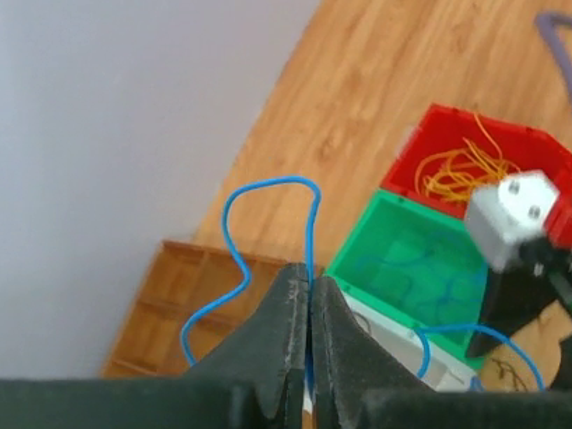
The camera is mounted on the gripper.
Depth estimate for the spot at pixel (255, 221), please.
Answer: 85.0 cm
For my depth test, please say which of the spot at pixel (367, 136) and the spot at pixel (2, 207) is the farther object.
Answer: the spot at pixel (367, 136)
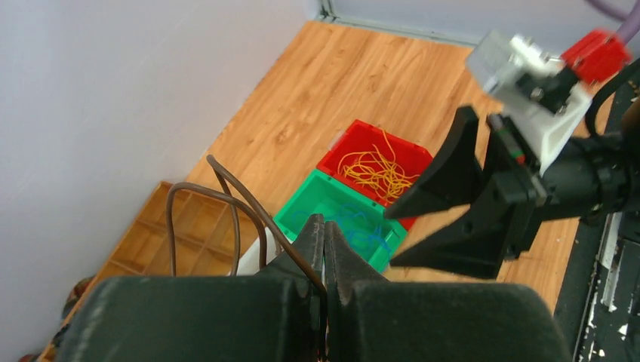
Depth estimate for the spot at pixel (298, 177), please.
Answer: 64.9 cm
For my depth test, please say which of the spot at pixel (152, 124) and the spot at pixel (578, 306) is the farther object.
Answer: the spot at pixel (152, 124)
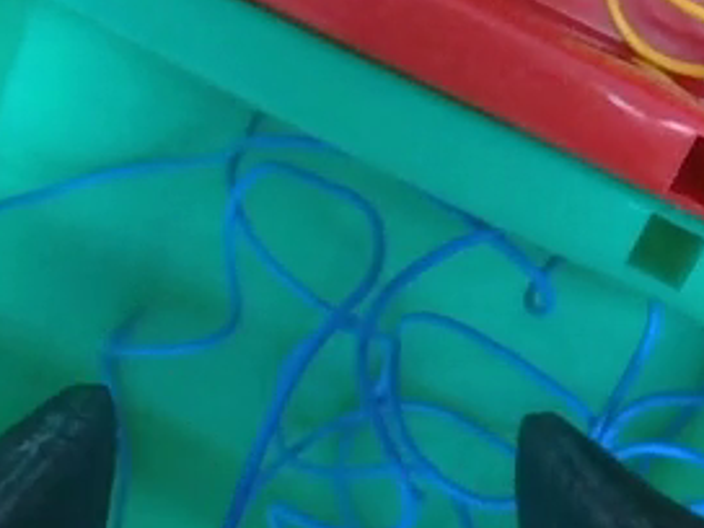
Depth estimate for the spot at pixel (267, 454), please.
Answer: 22.3 cm
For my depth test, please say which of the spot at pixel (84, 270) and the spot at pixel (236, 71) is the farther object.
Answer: the spot at pixel (84, 270)
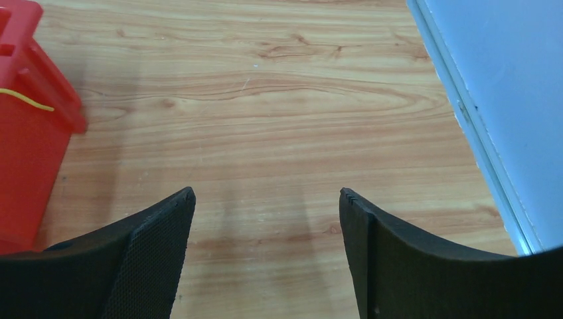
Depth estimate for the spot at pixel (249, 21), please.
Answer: 27.6 cm
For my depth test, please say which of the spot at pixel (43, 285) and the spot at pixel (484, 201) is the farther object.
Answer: the spot at pixel (484, 201)
